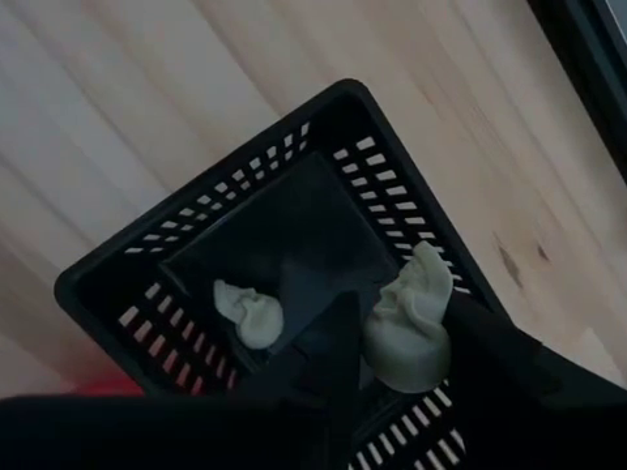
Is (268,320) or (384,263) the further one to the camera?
(384,263)

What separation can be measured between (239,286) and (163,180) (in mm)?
54

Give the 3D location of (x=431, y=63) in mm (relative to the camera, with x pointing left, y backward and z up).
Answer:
(-55, -195, 80)

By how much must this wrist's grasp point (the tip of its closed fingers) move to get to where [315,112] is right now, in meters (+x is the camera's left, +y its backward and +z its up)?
(0.020, -0.027, 0.057)

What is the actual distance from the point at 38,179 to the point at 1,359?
73mm

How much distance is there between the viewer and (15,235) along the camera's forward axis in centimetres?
17.5

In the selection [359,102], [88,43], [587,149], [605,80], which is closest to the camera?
[359,102]

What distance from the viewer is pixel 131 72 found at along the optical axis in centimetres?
17.5

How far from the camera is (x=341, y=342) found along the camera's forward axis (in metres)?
0.078

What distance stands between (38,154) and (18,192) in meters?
0.016

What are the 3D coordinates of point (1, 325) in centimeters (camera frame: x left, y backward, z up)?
(12.2, -17.8, -3.6)

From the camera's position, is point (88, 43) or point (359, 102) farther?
point (88, 43)

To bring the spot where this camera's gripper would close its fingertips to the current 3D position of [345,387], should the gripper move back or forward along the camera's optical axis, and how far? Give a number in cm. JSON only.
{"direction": "back", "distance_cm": 2.9}

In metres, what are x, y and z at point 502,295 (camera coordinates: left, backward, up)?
(-0.099, -0.215, -0.032)

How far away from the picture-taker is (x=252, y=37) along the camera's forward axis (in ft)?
0.593

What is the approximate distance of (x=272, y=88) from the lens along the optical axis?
184 millimetres

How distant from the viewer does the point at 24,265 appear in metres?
0.177

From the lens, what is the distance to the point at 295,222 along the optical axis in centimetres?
19.0

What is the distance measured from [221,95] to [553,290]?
0.193m

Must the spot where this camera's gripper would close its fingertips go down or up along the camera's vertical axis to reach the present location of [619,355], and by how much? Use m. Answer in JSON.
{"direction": "down", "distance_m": 0.052}

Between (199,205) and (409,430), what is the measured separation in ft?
0.474

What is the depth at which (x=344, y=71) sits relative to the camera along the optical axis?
188mm

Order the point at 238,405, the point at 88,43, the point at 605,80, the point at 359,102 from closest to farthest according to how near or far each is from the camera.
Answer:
the point at 238,405
the point at 359,102
the point at 88,43
the point at 605,80

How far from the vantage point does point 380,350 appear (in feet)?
0.303

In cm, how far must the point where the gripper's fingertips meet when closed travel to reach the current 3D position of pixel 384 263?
9.3

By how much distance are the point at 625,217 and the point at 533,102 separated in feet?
0.286
